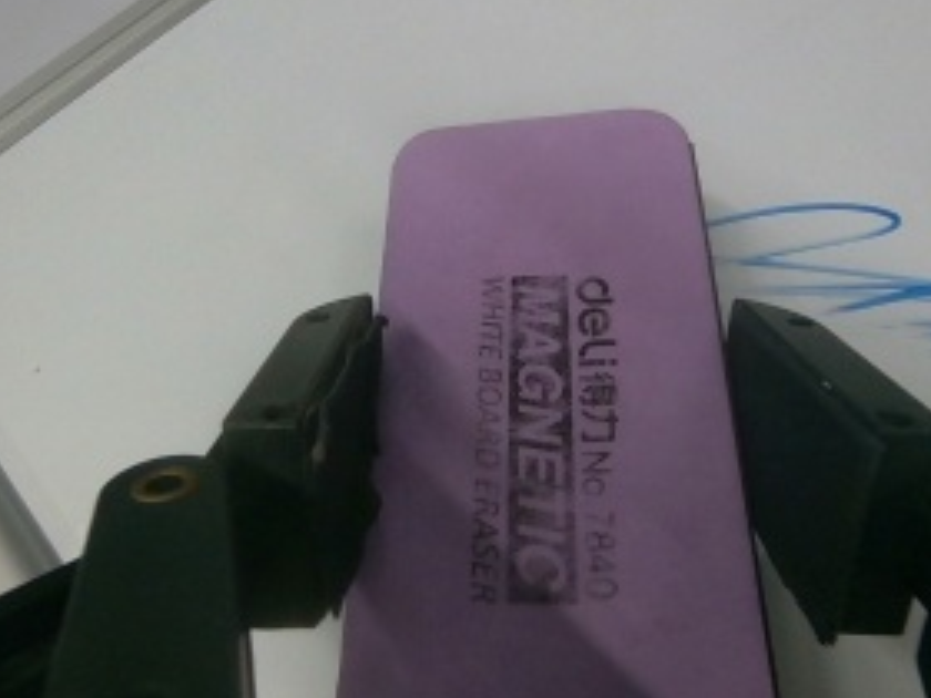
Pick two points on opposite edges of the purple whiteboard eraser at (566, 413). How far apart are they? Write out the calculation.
Real size: about 4.1 cm
Endpoints: (380, 413), (729, 413)
Size in the image = 729 - 380 = 349 px
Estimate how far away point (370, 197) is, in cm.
15.9
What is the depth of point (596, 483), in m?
0.081
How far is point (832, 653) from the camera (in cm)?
10.2
